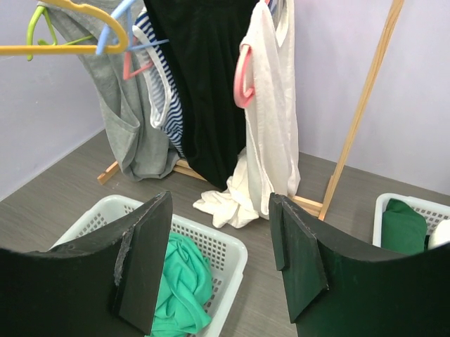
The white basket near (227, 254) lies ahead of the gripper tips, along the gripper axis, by 5.3 in.
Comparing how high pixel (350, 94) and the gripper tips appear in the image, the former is higher.
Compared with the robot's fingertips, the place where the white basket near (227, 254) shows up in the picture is lower.
